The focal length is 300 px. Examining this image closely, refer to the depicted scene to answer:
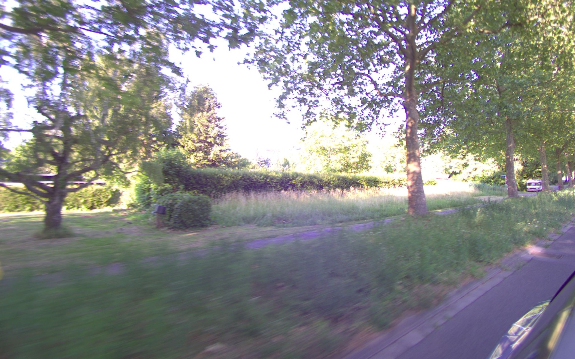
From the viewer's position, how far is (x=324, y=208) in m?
18.6

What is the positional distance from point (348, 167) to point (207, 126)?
19009mm

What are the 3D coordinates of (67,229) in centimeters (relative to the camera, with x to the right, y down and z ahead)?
(-902, 215, 1241)

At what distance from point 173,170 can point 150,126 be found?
270 inches

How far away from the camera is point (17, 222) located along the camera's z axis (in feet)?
47.3

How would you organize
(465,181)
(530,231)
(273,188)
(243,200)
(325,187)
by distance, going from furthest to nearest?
(465,181), (325,187), (273,188), (243,200), (530,231)

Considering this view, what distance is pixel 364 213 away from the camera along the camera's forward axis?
1902 centimetres

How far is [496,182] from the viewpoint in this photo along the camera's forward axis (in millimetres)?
55177

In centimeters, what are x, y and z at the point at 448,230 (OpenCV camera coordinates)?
(422, 135, 763)

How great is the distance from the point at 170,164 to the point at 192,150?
2113cm

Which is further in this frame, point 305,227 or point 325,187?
point 325,187

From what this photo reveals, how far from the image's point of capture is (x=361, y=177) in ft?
103

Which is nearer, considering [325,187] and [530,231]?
[530,231]

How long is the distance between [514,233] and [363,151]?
28779 mm

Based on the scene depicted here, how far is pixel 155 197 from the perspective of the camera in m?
19.8

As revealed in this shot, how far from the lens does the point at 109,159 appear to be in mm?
13627

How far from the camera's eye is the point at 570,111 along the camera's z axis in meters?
22.3

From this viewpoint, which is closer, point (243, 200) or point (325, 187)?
point (243, 200)

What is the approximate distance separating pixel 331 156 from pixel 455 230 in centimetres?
2707

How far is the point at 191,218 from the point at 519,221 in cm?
1246

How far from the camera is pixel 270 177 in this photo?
2407cm

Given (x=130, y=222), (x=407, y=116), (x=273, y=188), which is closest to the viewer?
(x=407, y=116)

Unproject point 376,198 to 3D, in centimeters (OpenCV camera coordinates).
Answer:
(783, 184, 2507)
